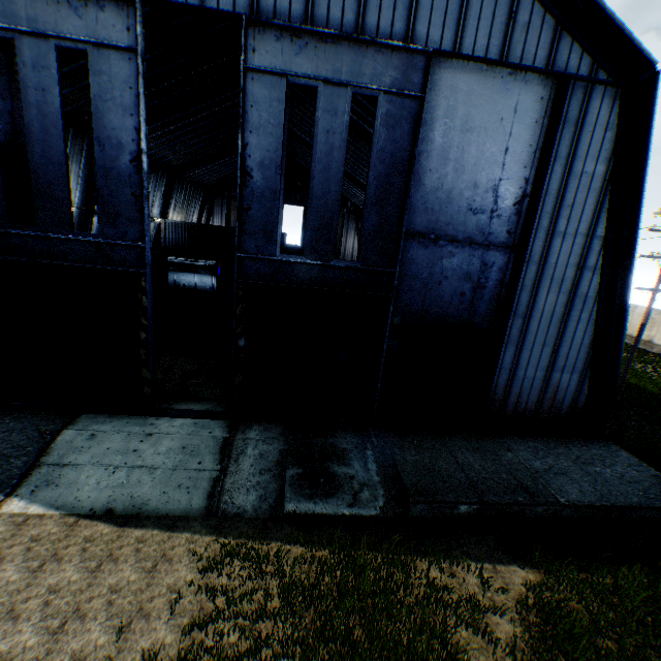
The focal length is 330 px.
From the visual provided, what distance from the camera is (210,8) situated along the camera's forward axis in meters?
7.73

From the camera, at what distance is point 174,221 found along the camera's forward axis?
32.6 m

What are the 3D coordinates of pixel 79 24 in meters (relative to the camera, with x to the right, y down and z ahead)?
(-5.74, -6.99, 7.55)

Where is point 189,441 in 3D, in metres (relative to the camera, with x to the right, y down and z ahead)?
(-3.92, 3.09, 9.19)

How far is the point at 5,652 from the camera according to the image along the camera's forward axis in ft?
16.1

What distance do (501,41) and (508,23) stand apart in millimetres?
422

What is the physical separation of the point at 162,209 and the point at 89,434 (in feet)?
108

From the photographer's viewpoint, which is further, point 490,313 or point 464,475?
point 490,313

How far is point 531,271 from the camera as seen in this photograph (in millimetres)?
10180

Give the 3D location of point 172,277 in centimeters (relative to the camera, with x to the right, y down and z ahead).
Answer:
(-1209, -408, 2538)

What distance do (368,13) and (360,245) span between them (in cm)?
547

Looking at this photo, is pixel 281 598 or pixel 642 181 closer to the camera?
pixel 281 598

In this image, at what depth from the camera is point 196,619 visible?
5594mm

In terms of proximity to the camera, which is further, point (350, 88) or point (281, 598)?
point (350, 88)

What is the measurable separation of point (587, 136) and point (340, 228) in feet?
152

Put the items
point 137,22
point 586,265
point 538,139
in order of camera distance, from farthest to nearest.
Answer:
point 586,265 → point 538,139 → point 137,22

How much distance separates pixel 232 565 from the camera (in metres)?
6.56

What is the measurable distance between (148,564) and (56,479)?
137 inches

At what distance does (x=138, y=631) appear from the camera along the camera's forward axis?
5.34m

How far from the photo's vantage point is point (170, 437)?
9.22m

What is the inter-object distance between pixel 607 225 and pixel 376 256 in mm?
7062

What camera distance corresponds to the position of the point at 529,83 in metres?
8.77

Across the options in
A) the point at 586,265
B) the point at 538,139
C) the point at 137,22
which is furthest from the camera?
the point at 586,265
